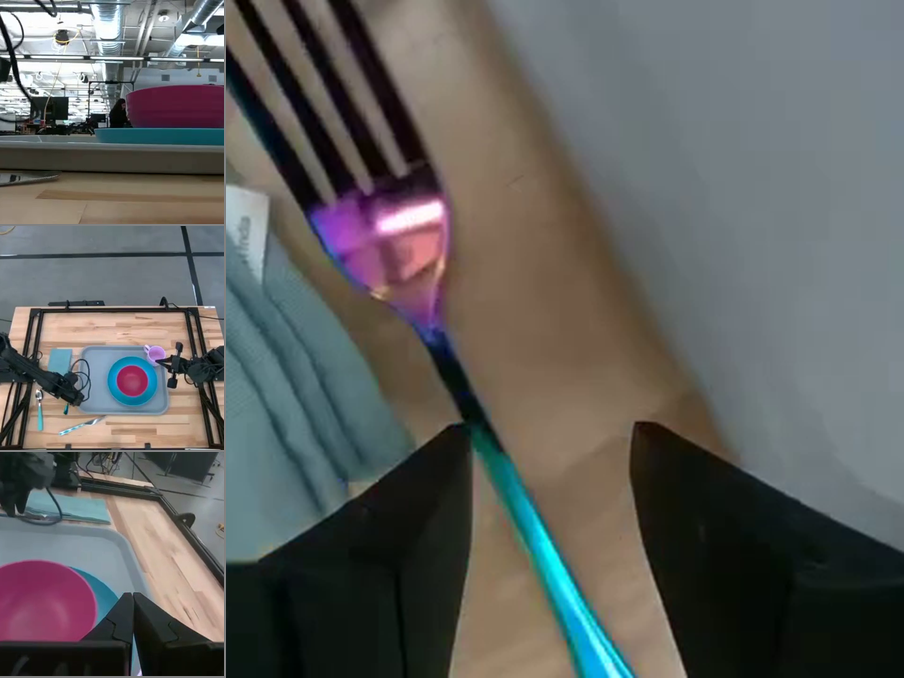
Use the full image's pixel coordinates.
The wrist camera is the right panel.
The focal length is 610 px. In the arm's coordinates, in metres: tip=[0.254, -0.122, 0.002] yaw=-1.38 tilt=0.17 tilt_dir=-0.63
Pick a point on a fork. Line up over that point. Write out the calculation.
Fork: pixel (390, 246)
Where the gripper would land: (545, 424)
Error right in the image ≈ -0.029 m
Error up in the image ≈ 0.036 m
Image right, in the arm's axes = (cos(yaw), sin(yaw)) = (cos(-1.38), sin(-1.38)) = (0.190, -0.982)
Image up, in the arm's axes = (-sin(yaw), cos(yaw)) = (0.982, 0.190)
Move = error right · image right + error up · image up = -0.029 · (0.190, -0.982) + 0.036 · (0.982, 0.190) = (0.030, 0.035) m
Target = tip + move = (0.254, -0.122) + (0.030, 0.035) = (0.284, -0.087) m
Distance to move = √(0.030² + 0.035²) = 0.046 m
Lined up already (within 0.02 m)? 0.046 ≥ 0.02, so no
